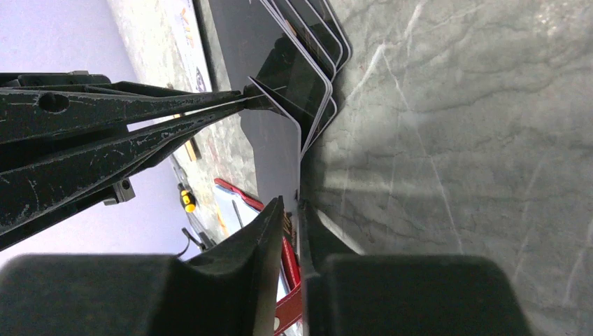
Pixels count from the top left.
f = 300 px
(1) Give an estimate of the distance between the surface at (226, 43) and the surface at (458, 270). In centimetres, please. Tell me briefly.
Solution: Looks like 17.4 cm.
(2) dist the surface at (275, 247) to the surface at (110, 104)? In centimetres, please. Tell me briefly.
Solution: approx 9.8 cm
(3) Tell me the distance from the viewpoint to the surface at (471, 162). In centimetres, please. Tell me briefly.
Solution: 7.4 cm or so.
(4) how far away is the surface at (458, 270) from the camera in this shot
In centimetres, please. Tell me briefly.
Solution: About 3.2 cm.
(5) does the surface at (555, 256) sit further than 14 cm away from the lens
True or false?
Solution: False.
